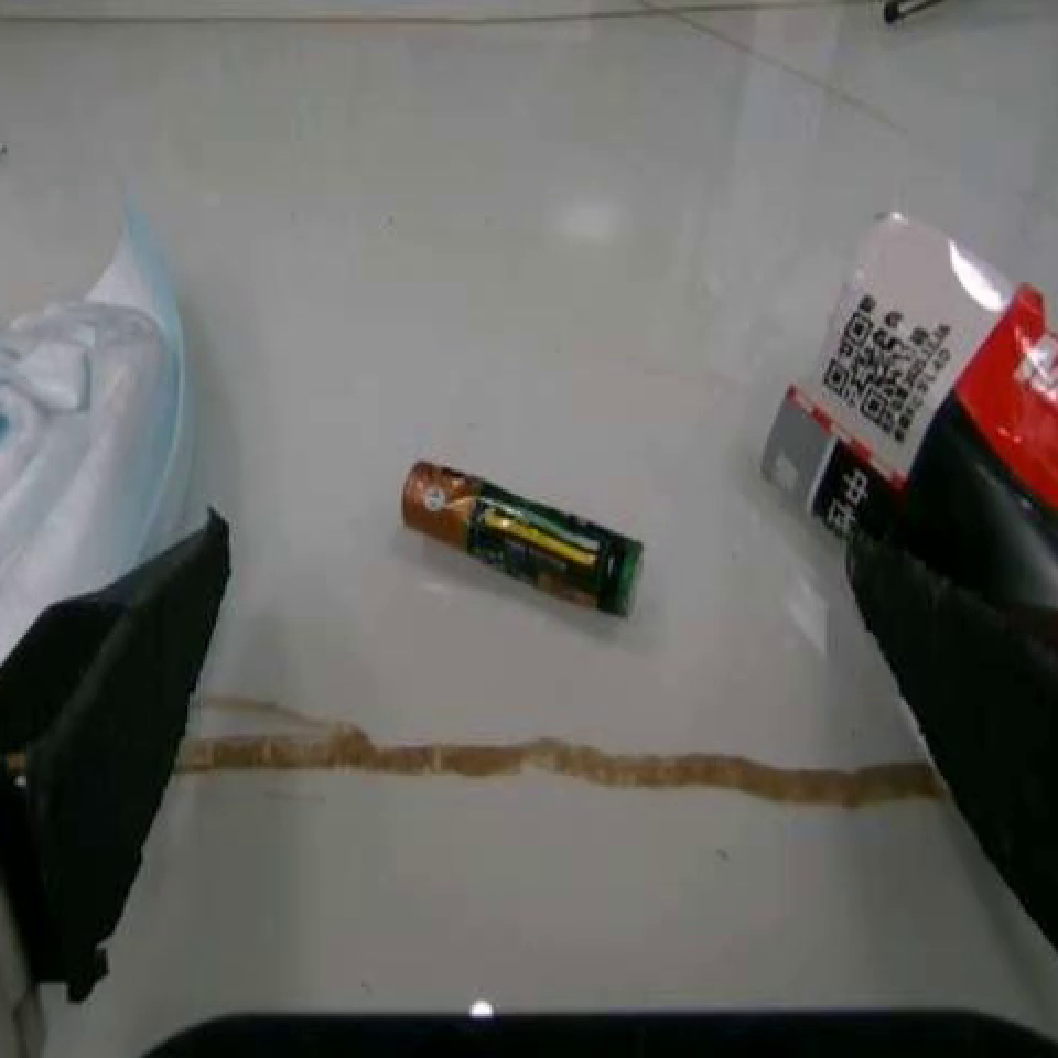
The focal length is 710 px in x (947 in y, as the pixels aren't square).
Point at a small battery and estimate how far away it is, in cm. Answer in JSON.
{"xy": [523, 536], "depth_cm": 12.0}
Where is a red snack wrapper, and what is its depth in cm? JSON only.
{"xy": [1052, 452], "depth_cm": 9.0}
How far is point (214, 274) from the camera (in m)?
0.192
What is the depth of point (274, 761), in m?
0.107
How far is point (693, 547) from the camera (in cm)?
12.5
